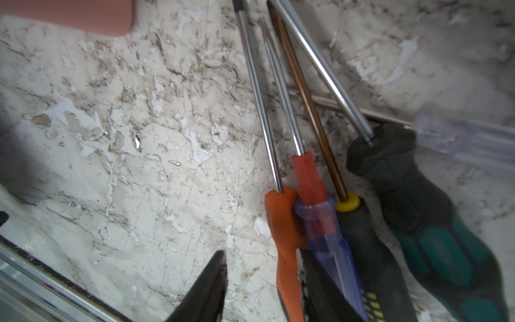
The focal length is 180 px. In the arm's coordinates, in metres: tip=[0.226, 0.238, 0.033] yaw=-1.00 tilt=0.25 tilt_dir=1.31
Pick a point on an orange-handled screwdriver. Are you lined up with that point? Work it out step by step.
Orange-handled screwdriver: pixel (281, 222)
Where the gripper would land: (265, 229)
Gap right in the image ≈ 0.011 m
Gap up in the image ≈ 0.018 m
Image right, in the arm's axes = (cos(yaw), sin(yaw)) = (cos(-1.00), sin(-1.00)) = (0.540, -0.841)
Image up, in the arm's axes = (-sin(yaw), cos(yaw)) = (0.841, 0.540)
Move = gap right × image right + gap up × image up = 0.011 × (0.540, -0.841) + 0.018 × (0.841, 0.540) = (0.021, 0.000) m
Target = tip + move = (0.226, 0.238) + (0.021, 0.000) = (0.247, 0.238) m
Distance to move = √(0.021² + 0.000²) = 0.021 m
Lined up (within 0.02 m)? 0.021 ≥ 0.02, so no
